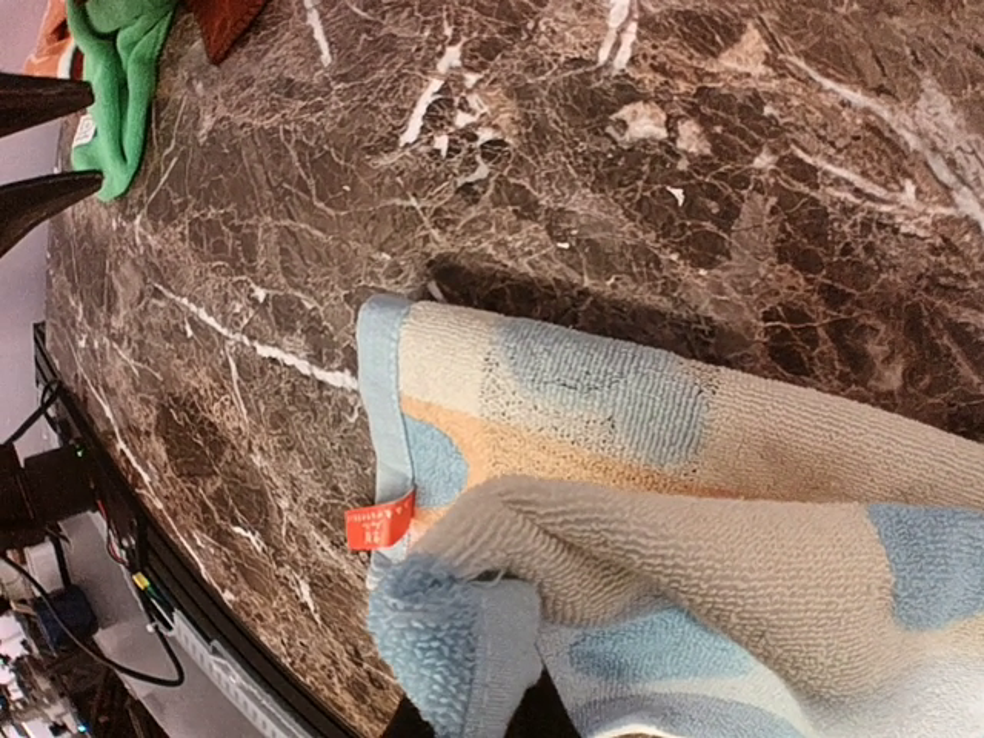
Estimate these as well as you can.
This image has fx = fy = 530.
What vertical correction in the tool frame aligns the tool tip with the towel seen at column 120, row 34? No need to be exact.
You need 7 inches up.

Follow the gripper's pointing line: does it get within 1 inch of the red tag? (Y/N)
N

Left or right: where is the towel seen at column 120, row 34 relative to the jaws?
Pretty sure it's left.

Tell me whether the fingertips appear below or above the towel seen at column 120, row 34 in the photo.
In the photo, the fingertips are below the towel seen at column 120, row 34.

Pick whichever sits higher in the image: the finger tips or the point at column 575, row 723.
In the image, the finger tips appear higher than the point at column 575, row 723.

